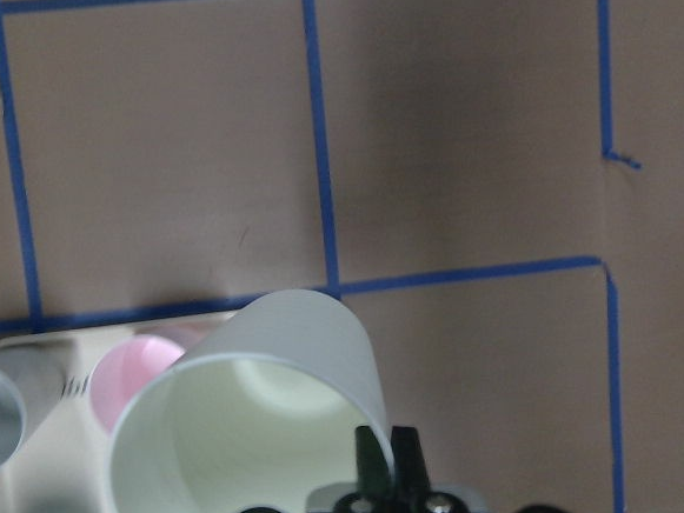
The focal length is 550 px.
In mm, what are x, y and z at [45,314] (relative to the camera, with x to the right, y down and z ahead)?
(-241, 47, 446)

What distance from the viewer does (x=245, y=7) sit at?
0.434 m

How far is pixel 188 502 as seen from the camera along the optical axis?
174mm

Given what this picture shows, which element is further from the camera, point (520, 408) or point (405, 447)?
point (520, 408)

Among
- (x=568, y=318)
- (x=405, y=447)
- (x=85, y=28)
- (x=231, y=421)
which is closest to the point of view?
(x=405, y=447)

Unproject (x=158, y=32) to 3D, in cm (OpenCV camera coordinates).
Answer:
(-14.4, -17.6, 43.2)

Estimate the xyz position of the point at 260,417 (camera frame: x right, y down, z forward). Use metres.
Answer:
(-0.032, 0.063, 0.212)

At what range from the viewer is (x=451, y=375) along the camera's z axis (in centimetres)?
47.1

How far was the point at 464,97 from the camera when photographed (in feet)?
1.477

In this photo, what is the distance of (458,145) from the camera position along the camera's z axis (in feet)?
1.488

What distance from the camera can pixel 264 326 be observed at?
0.169 m

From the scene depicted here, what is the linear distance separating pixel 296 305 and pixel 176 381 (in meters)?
0.048

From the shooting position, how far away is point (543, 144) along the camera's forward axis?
457 mm

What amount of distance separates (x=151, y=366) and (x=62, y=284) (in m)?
0.098

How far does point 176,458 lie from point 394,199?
1.031ft

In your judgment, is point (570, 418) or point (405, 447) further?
point (570, 418)

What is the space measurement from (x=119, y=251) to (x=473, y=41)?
0.335 m

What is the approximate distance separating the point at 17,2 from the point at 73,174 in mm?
136

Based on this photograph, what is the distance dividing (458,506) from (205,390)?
0.381 feet

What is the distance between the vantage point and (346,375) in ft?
0.493

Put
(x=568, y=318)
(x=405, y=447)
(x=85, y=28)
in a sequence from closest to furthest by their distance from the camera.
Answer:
(x=405, y=447) < (x=85, y=28) < (x=568, y=318)

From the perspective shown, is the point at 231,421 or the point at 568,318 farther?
the point at 568,318

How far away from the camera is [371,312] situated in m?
0.462
